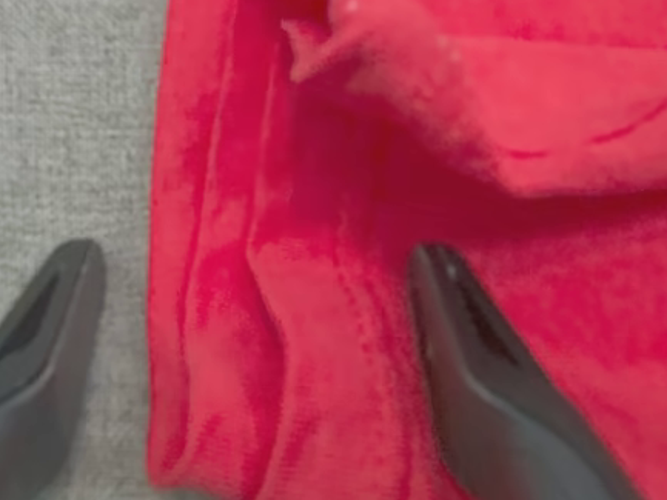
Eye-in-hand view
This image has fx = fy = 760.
Measure the red hem at x=294, y=390 to the spot at pixel x=595, y=322, straight line. -> 4.0 cm.
Quick one: depth of the red hem at x=294, y=390? -> 8.2 cm.
Give me the range from the camera to the spot at pixel x=80, y=19. -> 9.9 cm.
Guess how far the spot at pixel x=202, y=285 is from the lens. -> 8.8 cm.
I'd like the distance from the camera to the spot at pixel x=583, y=379. -> 9.5 cm.
Tell me whether the spot at pixel x=595, y=322 is closer to the camera than the spot at pixel x=22, y=433. Return a boolean. -> False
From this vantage point, how far off is the spot at pixel x=180, y=117? -> 9.5 cm.
What is the direct line distance between the spot at pixel x=94, y=303 and the spot at pixel x=22, y=433? -> 1.8 cm.
